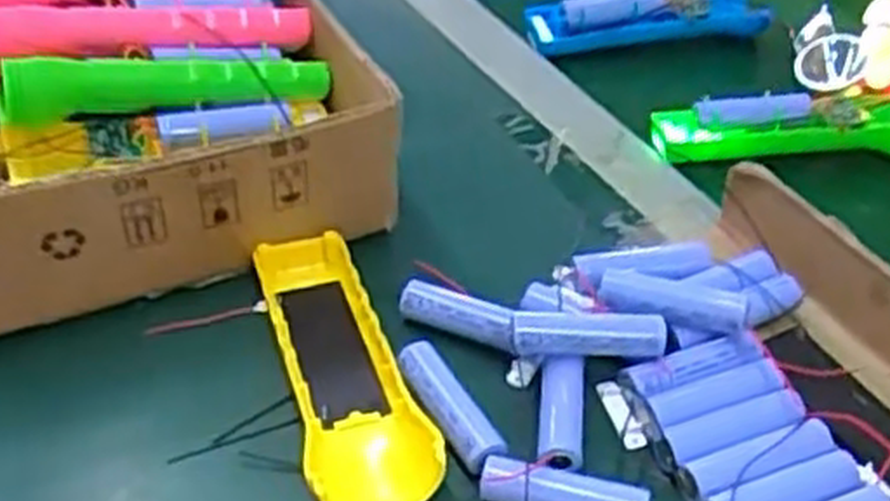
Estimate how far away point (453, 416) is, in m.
0.43
